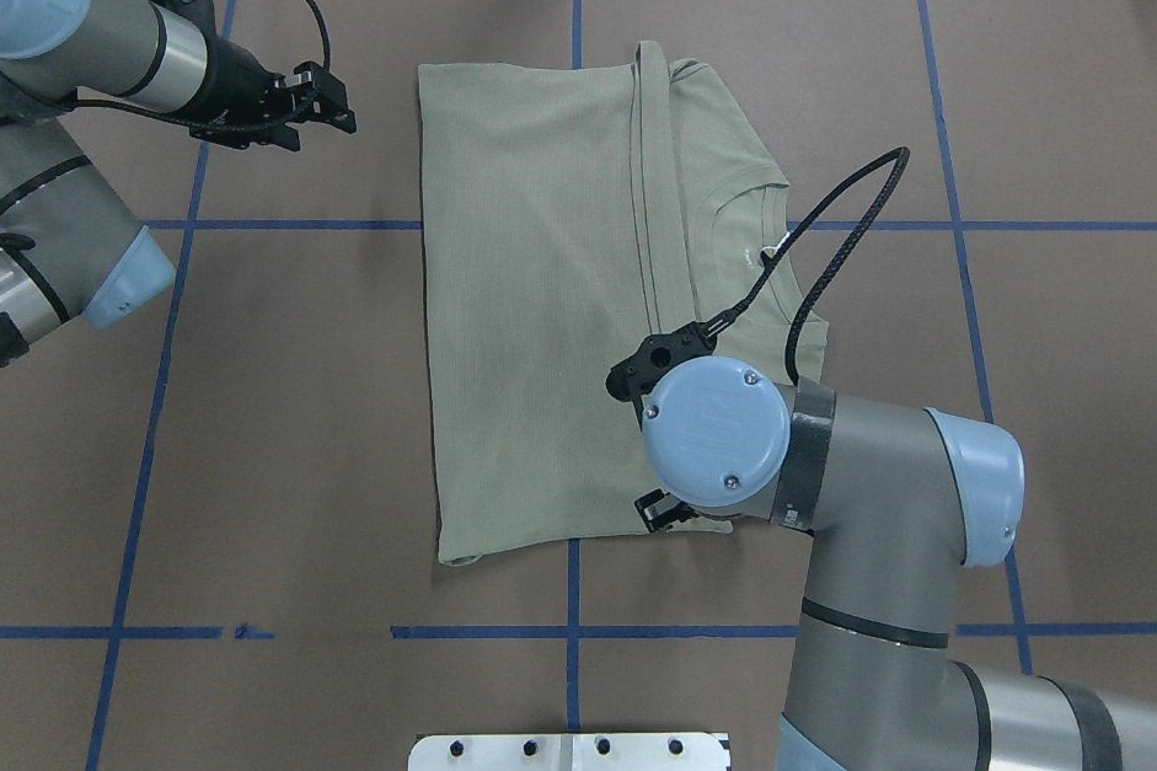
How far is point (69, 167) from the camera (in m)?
0.616
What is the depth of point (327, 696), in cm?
73.5
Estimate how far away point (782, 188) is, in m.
0.911
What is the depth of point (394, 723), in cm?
73.2
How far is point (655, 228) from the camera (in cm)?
89.2
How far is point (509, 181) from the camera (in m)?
0.902
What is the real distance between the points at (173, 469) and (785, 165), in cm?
68.3
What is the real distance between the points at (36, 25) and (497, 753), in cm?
62.6
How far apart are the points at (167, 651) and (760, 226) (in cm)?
68.1
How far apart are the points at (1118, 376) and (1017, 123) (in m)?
0.293
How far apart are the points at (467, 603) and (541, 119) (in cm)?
49.7
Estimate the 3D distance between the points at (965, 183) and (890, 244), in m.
0.117
